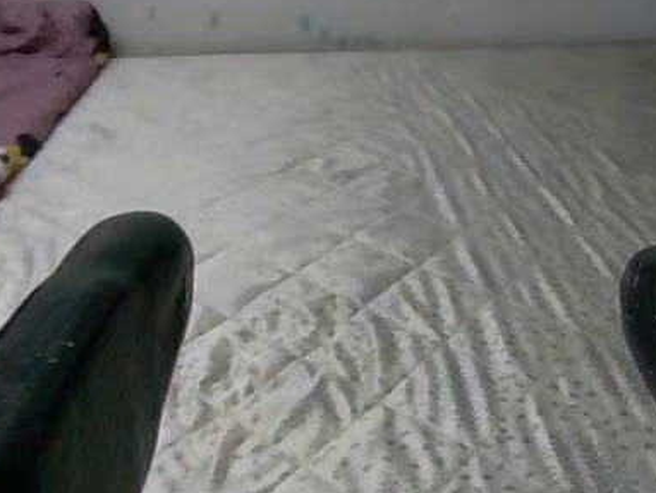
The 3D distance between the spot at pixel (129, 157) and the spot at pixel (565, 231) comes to sixty-one centimetres.
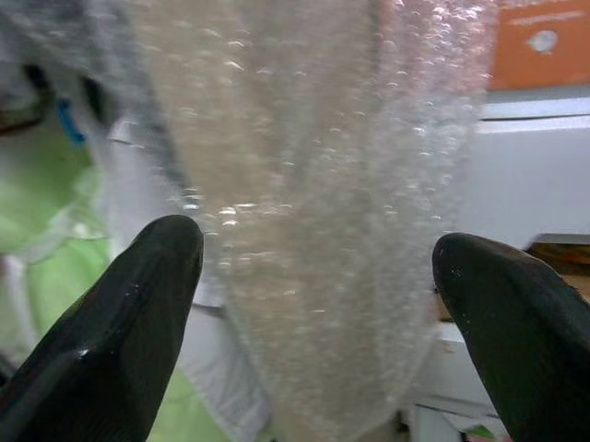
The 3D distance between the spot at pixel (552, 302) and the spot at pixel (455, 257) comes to three centimetres.
